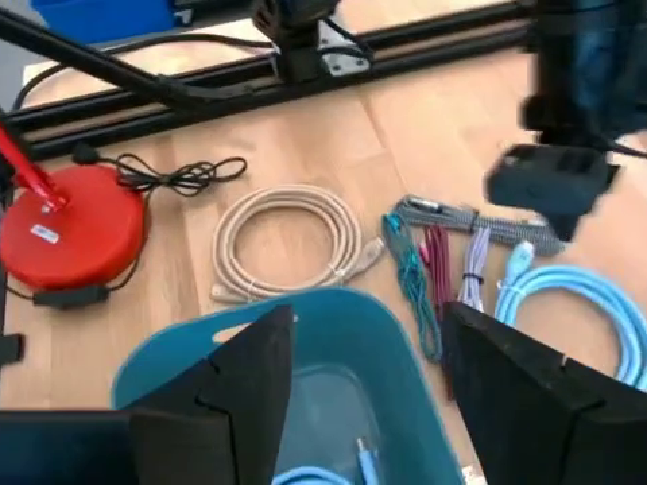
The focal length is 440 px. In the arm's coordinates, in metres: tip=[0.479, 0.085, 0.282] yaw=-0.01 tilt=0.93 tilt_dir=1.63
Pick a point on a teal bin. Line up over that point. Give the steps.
Teal bin: at (359, 398)
Going straight down, the gripper lands at: (373, 455)
Error right in the picture ~ -0.008 m
Error up in the picture ~ 0.044 m
Picture right, in the arm's axes = (cos(yaw), sin(yaw)) = (cos(-0.01), sin(-0.01)) = (1.000, -0.010)
Picture up, in the arm's axes = (-sin(yaw), cos(yaw)) = (0.010, 1.000)
Move = error right * picture right + error up * picture up = -0.008 * (1.000, -0.010) + 0.044 * (0.010, 1.000) = (-0.008, 0.044) m
New position = tip + move = (0.479, 0.085) + (-0.008, 0.044) = (0.471, 0.129) m
Length of the move = sqrt((-0.008)**2 + 0.044**2) = 0.045 m
Lined up before moving (within 0.02 m)? 0.045 >= 0.02, so no
